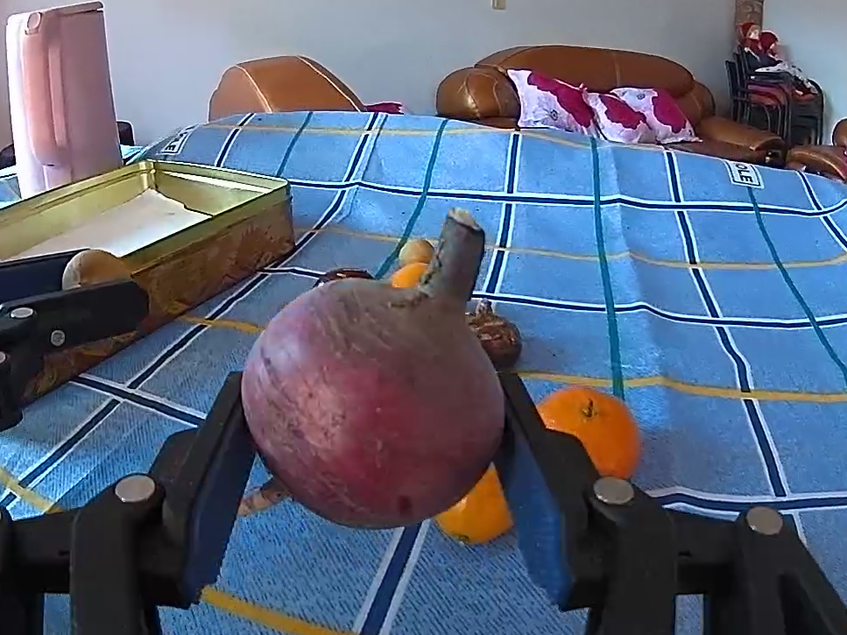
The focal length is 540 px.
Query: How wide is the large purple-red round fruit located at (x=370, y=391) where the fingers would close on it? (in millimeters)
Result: The large purple-red round fruit located at (x=370, y=391): about 44 millimeters.
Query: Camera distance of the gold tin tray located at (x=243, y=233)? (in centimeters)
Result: The camera is 36.3 centimeters from the gold tin tray located at (x=243, y=233).
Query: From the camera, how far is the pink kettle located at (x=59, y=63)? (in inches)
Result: About 18.8 inches from the camera.
